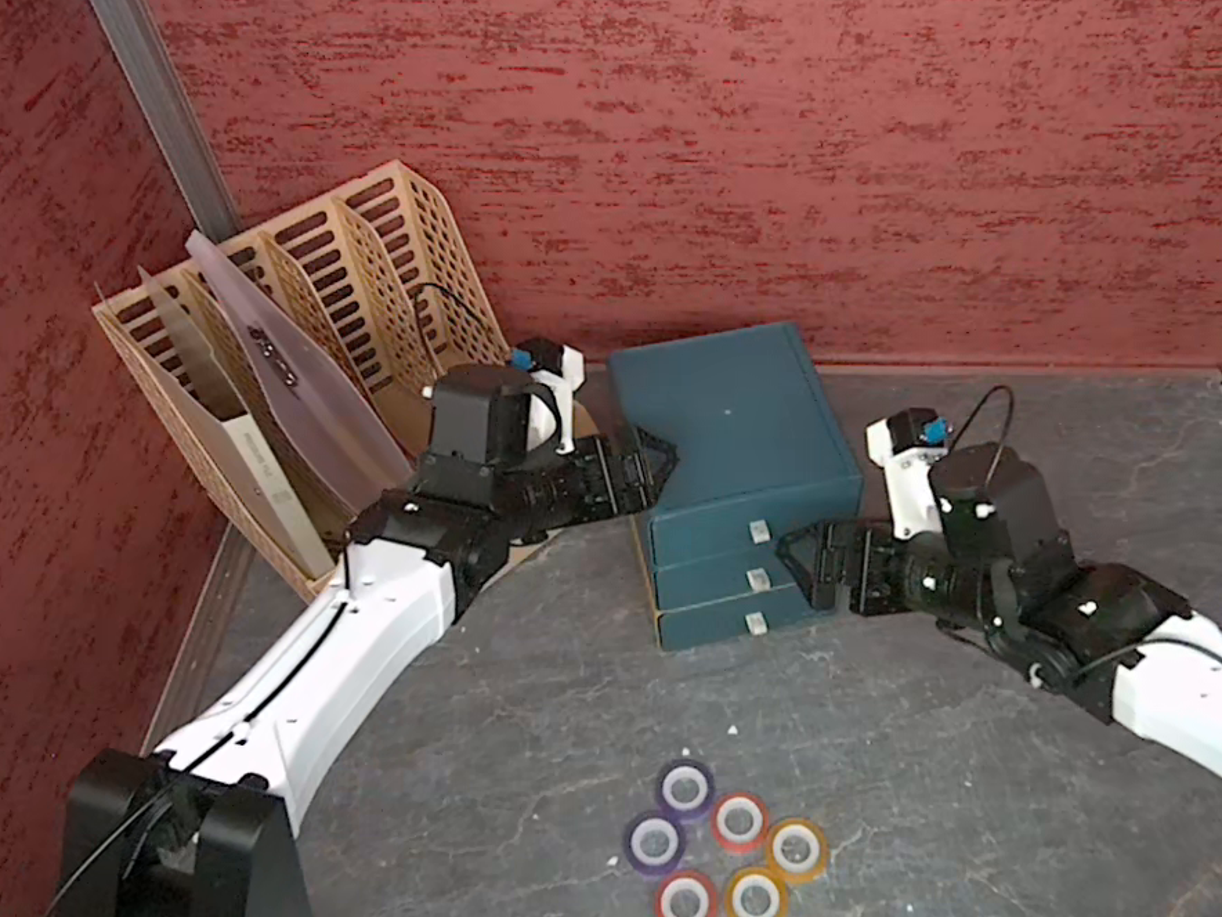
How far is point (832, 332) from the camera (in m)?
1.24
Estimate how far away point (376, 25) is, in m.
0.93
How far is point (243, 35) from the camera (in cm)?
94.4
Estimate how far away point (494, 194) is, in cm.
107.9
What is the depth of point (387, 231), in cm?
108.3
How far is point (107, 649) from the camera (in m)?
0.92
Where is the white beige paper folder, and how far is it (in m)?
(224, 401), 0.794 m
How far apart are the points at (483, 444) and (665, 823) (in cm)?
41.4
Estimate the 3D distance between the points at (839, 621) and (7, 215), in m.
0.80
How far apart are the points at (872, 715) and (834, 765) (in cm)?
6.3
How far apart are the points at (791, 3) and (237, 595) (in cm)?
80.8
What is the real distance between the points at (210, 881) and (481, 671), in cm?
55.6
